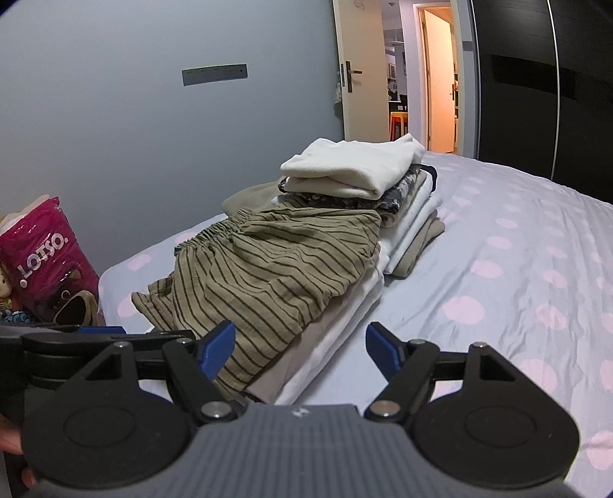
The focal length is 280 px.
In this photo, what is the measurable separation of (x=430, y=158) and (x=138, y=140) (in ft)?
4.87

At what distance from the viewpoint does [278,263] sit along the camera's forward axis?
31.2cm

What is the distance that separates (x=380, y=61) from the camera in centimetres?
202.3

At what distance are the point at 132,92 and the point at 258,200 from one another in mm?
1055

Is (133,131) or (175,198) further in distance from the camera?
(175,198)

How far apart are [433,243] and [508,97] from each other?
1989 millimetres

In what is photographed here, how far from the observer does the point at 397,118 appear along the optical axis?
328.3 cm

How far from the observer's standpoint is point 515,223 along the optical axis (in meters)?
0.65

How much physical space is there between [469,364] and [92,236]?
1.65m

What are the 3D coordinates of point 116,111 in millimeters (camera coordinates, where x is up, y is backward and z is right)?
(729, -1078, -929)

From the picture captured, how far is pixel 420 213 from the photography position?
1.783 feet

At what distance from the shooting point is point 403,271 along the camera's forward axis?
484 mm

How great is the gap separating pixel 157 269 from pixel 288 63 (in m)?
1.63

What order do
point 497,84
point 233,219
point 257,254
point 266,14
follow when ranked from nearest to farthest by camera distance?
1. point 257,254
2. point 233,219
3. point 266,14
4. point 497,84

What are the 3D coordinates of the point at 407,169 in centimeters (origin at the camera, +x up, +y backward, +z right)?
(16.2, -48.8, 19.2)

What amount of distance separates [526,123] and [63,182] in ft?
9.80

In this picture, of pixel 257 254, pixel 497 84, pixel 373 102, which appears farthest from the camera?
pixel 373 102

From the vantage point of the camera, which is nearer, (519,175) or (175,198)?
(519,175)

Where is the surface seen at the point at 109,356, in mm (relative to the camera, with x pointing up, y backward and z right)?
(-31, -71, -61)

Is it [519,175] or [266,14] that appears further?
[266,14]

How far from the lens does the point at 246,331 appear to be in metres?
0.26

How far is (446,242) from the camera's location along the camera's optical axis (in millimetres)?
590

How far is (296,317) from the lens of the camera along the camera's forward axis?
276mm
